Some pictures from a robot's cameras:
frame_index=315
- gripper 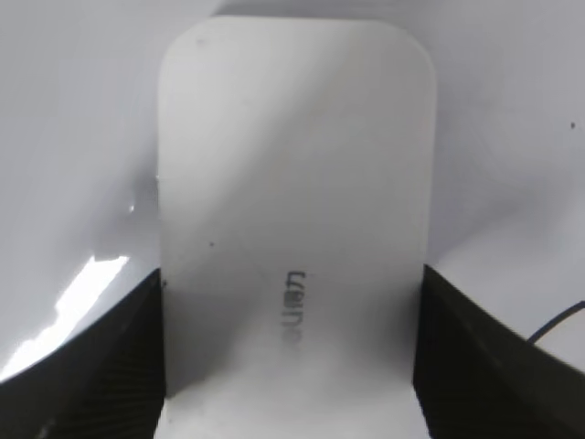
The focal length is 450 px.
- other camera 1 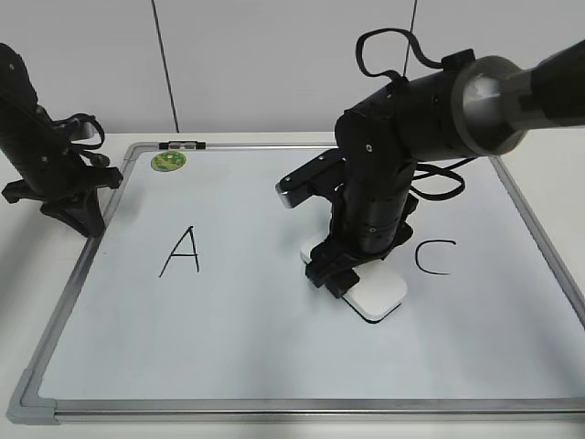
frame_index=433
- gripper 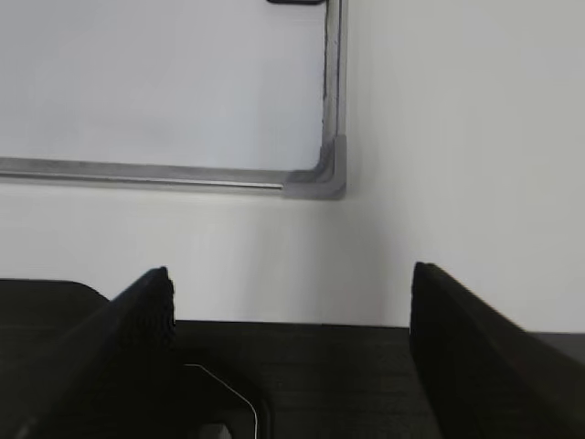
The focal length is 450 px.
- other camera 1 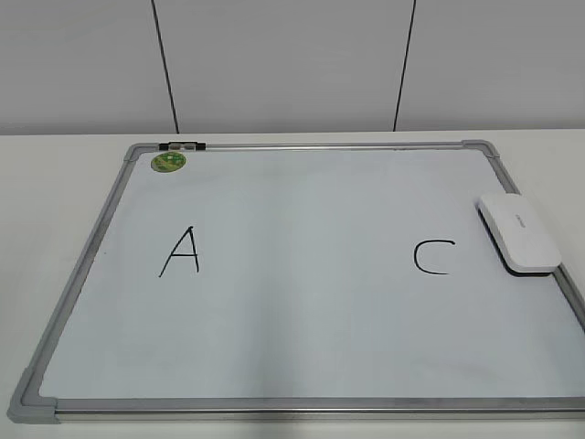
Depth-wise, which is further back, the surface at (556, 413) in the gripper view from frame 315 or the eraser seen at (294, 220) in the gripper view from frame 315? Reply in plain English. The eraser seen at (294, 220) in the gripper view from frame 315 is the farther one.
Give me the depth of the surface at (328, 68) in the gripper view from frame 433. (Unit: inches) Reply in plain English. Close to 13.6 inches.
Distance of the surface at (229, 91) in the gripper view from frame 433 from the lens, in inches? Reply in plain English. Estimated at 13.5 inches.
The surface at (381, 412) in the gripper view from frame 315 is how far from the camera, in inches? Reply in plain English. Roughly 4.3 inches from the viewpoint.
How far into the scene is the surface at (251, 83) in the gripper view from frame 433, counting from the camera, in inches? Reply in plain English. 13.6 inches.
